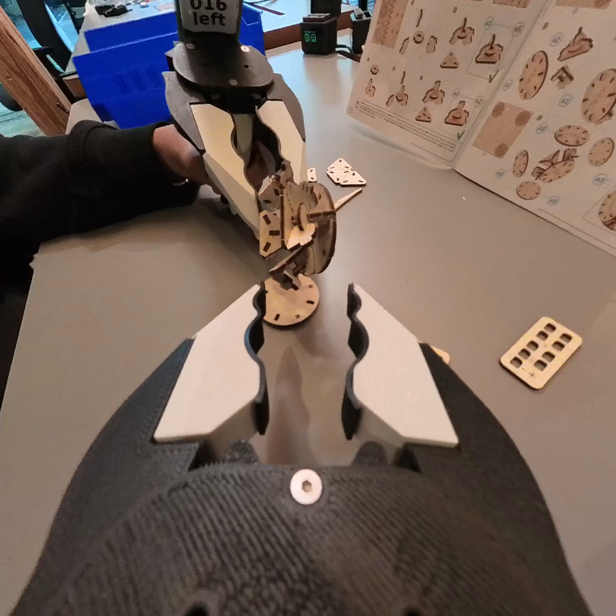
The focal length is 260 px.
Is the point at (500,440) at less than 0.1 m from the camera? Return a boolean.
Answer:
true
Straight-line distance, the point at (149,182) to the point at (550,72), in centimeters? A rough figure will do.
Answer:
about 38 cm
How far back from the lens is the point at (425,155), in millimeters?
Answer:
about 313 mm
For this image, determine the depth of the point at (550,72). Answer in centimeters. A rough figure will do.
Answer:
about 21 cm
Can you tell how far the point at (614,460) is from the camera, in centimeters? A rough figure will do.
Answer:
about 14 cm
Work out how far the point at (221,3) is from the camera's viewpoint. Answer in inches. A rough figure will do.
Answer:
about 7 in
